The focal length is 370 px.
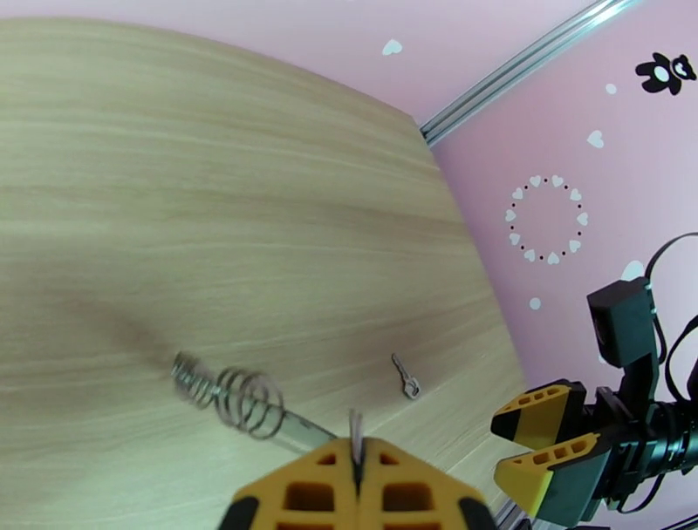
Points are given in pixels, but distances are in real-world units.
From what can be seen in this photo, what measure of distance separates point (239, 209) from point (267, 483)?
0.28 metres

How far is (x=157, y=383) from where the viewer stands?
0.675ft

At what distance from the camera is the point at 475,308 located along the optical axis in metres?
0.53

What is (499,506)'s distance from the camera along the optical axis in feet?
1.23

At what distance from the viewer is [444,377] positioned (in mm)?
407

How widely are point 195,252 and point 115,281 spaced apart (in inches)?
2.88

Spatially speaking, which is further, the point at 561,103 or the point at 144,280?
the point at 561,103

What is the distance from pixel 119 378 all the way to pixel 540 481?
0.26m

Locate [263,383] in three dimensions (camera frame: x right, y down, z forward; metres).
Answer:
(-0.070, 0.083, 0.261)

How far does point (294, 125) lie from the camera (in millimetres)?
426

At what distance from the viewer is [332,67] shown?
21.07 inches

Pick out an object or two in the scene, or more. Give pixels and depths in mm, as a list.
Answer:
- coil (235, 401): 239 mm
- key (404, 378): 361 mm

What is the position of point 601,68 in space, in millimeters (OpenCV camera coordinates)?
(484, -404, 499)

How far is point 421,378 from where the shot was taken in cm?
38.2

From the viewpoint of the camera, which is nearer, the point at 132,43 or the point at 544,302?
the point at 132,43

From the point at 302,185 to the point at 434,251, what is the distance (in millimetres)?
220

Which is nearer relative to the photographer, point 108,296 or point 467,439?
point 108,296

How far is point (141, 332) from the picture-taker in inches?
8.38
